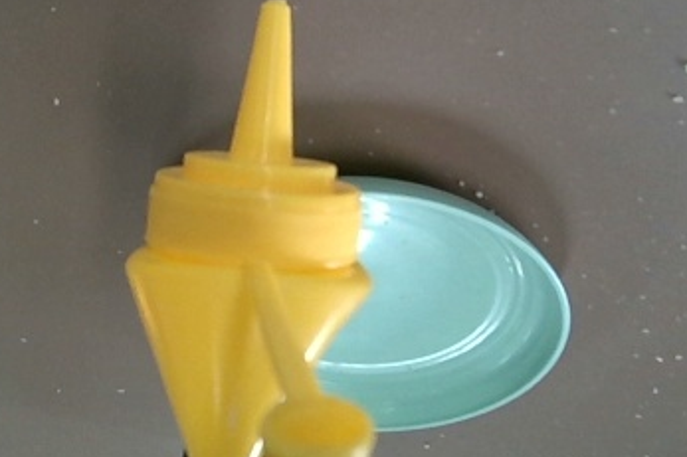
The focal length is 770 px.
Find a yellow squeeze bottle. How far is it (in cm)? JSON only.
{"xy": [254, 224], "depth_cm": 14.1}
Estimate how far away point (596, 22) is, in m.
0.26
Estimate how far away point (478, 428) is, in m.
0.47
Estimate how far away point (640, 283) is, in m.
0.36
